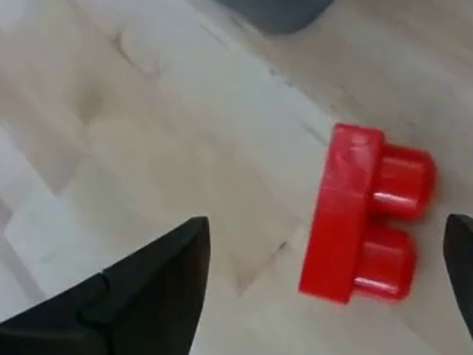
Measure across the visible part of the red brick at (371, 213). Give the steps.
Actual size ≈ 5.4 cm
Opposite edges: (354, 291), (387, 142)
Size in the image = √((387 − 354)² + (291 − 142)²) = 153 px
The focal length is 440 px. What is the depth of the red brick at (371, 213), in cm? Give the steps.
Depth = focal length × actual size / size in the image = 440 × 5.4 / 153 = 15.5 cm
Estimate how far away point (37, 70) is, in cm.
27.0
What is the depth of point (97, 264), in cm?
23.2
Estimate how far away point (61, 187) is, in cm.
24.9
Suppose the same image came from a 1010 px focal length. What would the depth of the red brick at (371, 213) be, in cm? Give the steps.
Depth = focal length × actual size / size in the image = 1010 × 5.4 / 153 = 35.6 cm
